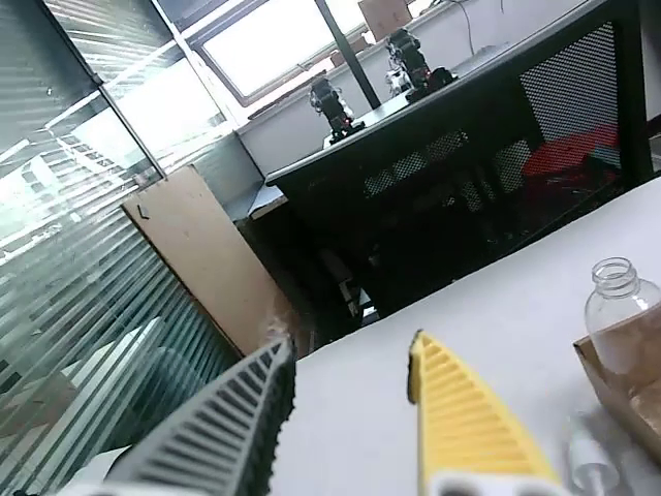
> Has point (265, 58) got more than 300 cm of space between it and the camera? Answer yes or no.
No
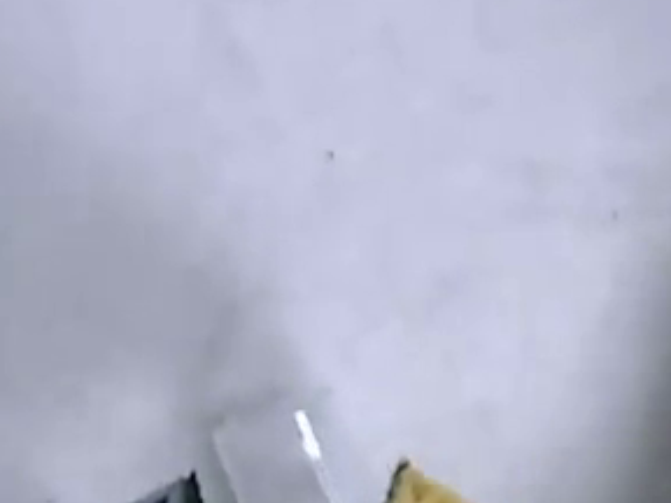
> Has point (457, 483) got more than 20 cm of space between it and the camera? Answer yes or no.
No
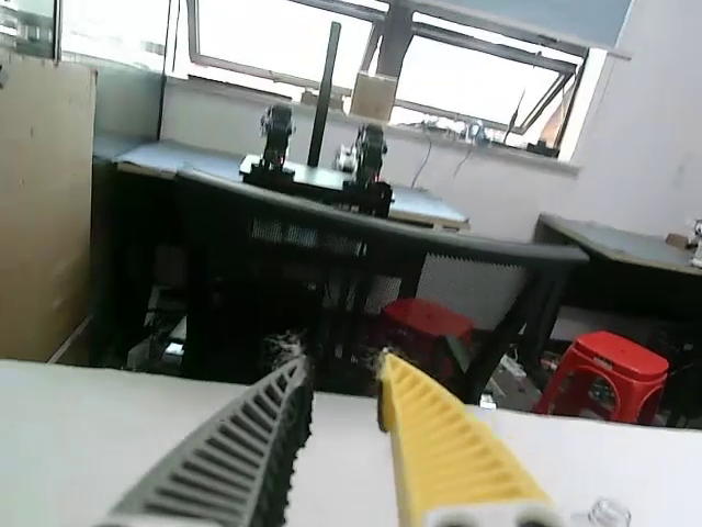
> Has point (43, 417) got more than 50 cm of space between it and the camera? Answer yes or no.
No
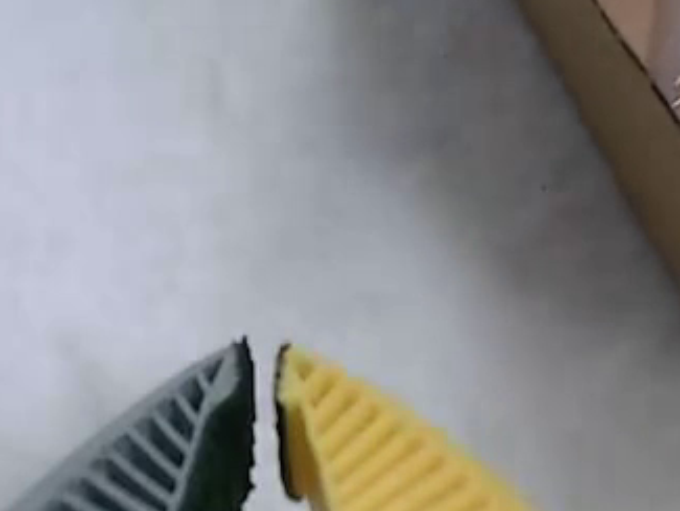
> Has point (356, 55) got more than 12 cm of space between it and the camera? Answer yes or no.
Yes
